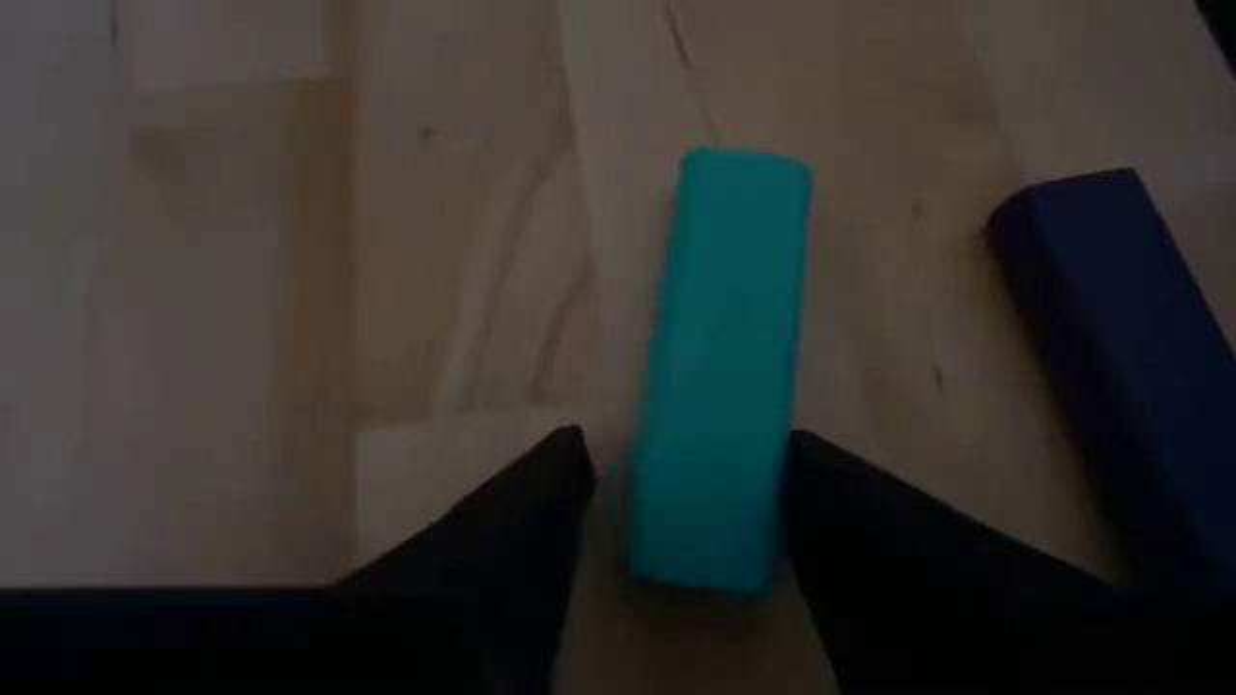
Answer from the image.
(1) What's the camera depth reading for the dark purple block at column 1119, row 331?
Solution: About 0.097 m.
(2) Can the hand, opened 0.009 m, get around the cyan block at column 715, row 367?
Solution: no
(3) I'm curious how long the cyan block at column 715, row 367 is.
Solution: Probably 0.064 m.
(4) camera to the cyan block at column 715, row 367 distance pls
Solution: 0.088 m.
